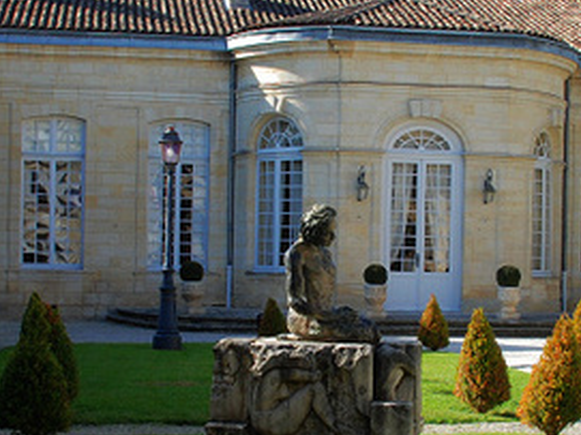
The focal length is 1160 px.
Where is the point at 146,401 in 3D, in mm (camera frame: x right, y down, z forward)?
(-1369, 1756, 11082)

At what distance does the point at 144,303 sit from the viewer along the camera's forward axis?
78.3 ft

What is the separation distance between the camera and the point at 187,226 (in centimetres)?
2428

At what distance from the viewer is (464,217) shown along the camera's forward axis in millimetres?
22442

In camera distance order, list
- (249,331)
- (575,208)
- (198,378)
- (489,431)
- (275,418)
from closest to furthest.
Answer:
(275,418) < (489,431) < (198,378) < (249,331) < (575,208)

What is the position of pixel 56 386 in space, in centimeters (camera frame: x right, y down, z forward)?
(-165, 119, 819)

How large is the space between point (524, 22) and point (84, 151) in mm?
10042

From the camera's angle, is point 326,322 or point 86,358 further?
point 86,358

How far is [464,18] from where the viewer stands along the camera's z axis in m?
23.4

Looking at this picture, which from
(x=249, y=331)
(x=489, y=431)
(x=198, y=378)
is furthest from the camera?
(x=249, y=331)

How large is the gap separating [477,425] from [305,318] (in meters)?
3.53

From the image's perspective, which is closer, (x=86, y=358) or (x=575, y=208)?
(x=86, y=358)

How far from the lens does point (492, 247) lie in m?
22.5

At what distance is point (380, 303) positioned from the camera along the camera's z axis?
21.5 m

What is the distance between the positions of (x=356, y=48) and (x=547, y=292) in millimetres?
6505

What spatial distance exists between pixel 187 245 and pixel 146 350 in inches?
312

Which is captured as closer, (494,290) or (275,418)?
(275,418)

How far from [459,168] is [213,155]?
5.13 meters

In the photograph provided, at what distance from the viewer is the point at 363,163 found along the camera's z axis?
2219 centimetres

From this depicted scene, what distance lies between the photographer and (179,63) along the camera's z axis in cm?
2379

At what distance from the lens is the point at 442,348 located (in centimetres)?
1715

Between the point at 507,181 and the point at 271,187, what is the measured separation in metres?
4.65

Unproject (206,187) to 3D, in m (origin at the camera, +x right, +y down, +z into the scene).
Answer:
(-1.74, -0.63, 24.15)
